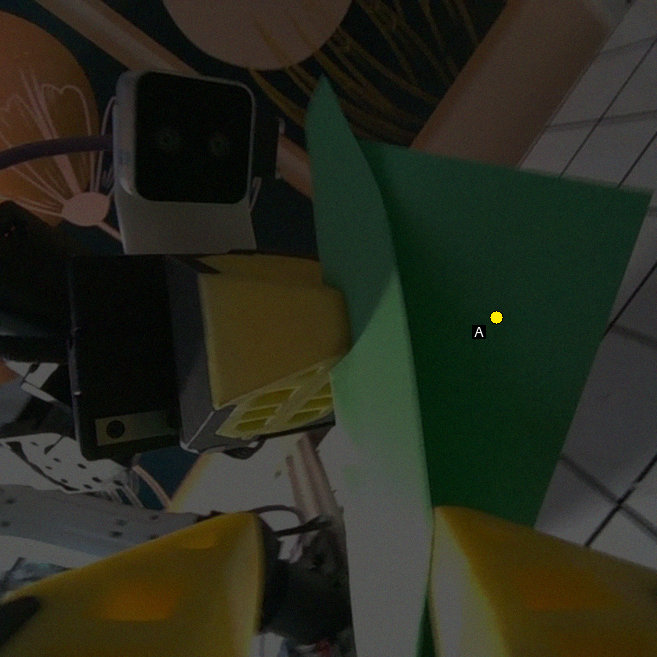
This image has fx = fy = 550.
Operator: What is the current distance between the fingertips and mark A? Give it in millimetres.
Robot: I estimate 52 millimetres.
